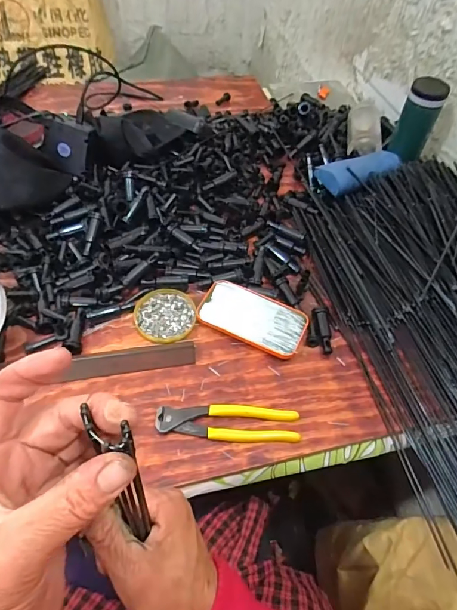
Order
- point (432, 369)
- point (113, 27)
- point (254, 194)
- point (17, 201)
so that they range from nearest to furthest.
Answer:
point (432, 369) < point (17, 201) < point (254, 194) < point (113, 27)

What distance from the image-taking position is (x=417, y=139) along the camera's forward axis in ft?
2.337

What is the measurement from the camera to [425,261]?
59.3 centimetres

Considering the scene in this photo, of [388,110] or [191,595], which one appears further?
[388,110]

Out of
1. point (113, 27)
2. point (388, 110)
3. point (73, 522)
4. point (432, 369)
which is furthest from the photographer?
point (113, 27)

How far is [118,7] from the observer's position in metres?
1.516

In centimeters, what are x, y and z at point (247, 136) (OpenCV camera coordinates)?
(3.9, -34.0, 81.1)

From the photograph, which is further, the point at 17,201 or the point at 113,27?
the point at 113,27

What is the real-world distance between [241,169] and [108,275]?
0.339 metres

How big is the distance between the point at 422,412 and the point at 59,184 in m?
0.636

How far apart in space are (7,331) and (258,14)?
1673 millimetres

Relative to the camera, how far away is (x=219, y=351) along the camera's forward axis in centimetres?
54.0

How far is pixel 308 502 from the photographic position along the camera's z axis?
1.143 metres

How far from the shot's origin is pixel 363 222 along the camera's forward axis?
658mm

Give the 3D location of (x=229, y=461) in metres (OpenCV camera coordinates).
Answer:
(0.001, 0.177, 0.454)

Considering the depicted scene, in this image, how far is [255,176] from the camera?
29.35 inches

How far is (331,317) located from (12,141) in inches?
21.05

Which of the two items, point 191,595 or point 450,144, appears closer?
point 191,595

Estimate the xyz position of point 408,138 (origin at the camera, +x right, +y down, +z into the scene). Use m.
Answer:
(0.320, -0.297, 0.717)

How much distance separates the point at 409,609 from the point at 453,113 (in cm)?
83.2

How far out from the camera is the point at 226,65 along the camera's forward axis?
1.819 m

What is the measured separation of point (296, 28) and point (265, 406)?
4.147 feet

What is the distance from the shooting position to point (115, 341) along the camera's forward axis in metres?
0.540
